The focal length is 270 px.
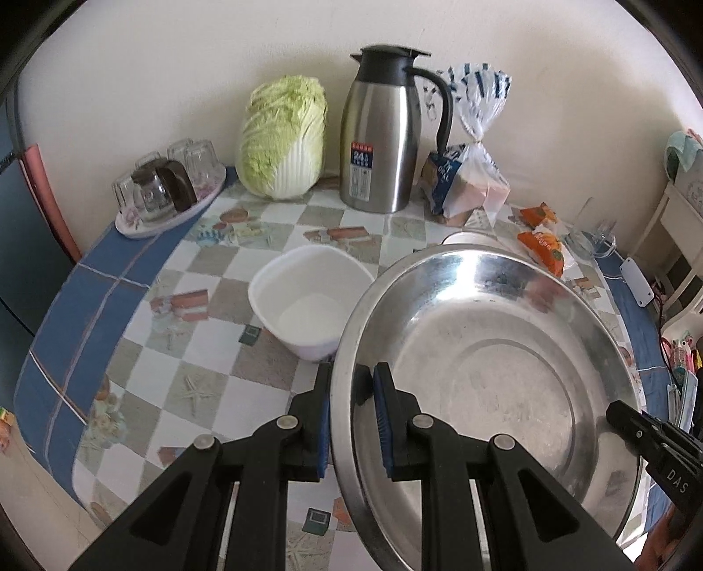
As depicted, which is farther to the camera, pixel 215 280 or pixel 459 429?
pixel 215 280

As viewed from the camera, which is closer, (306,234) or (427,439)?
(427,439)

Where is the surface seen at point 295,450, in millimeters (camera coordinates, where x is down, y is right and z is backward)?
(43, -16, -69)

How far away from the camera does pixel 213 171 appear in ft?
1.550

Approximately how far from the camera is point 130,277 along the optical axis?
0.322 meters

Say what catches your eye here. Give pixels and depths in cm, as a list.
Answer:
- white square bowl (307,294): 31.5 cm
- steel thermos jug (382,131): 32.7 cm
- large steel basin (483,351): 16.1 cm
- bread bag (470,175): 33.4 cm
- cabbage (281,136): 32.1 cm

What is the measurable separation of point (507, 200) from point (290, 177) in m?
0.457

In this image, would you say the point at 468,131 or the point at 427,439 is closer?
the point at 427,439

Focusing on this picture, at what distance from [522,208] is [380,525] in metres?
0.615

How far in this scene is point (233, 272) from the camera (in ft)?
1.096

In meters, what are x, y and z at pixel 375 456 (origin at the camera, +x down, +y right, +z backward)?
(0.073, 0.012, -0.112)

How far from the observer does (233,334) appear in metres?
0.279

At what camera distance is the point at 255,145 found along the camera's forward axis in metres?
0.331

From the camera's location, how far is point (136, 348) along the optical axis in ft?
0.834

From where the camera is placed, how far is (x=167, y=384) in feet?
0.770

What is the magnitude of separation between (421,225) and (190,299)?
0.359 metres

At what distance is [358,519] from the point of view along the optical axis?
7.2cm

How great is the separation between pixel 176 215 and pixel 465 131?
1.671ft
